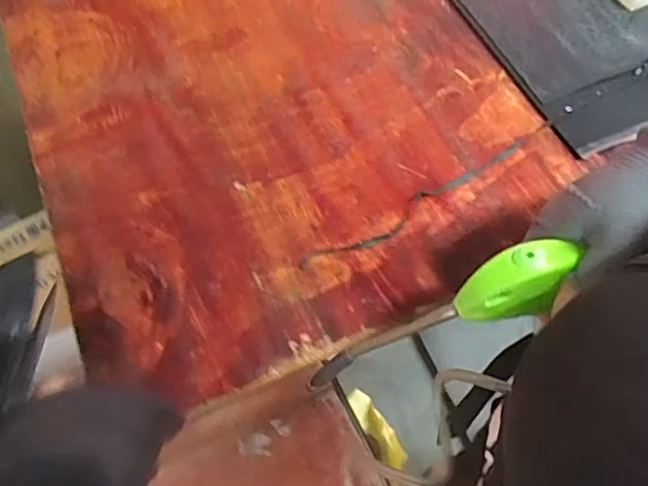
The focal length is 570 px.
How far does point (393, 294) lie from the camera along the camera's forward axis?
0.40 m

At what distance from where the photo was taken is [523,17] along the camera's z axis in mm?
512

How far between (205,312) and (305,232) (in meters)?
0.09

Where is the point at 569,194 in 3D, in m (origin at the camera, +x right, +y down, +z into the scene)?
(0.135, -0.027, 0.314)

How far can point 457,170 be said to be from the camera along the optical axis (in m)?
0.45

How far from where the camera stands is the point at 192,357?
38.3cm

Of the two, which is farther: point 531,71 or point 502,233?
point 531,71

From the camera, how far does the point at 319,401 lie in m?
0.58

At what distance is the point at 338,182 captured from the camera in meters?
0.45

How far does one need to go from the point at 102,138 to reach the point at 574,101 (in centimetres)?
38.9

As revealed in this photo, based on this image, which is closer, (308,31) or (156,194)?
(156,194)

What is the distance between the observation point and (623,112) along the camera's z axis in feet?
1.50

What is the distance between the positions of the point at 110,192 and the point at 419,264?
24.5 centimetres

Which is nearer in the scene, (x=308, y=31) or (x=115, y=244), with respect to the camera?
(x=115, y=244)

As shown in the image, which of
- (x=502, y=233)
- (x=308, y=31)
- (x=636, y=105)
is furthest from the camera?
(x=308, y=31)

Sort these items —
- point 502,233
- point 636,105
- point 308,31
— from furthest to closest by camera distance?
point 308,31
point 636,105
point 502,233

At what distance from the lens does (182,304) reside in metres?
0.40

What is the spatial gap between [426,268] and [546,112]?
17.6 centimetres

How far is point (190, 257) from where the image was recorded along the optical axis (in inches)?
16.46

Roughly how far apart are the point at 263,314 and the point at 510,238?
185mm

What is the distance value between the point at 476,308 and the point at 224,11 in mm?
385

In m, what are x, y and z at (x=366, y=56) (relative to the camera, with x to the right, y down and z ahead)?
(0.038, -0.166, 0.509)

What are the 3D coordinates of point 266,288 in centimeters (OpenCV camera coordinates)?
(-4.1, 3.2, 40.5)
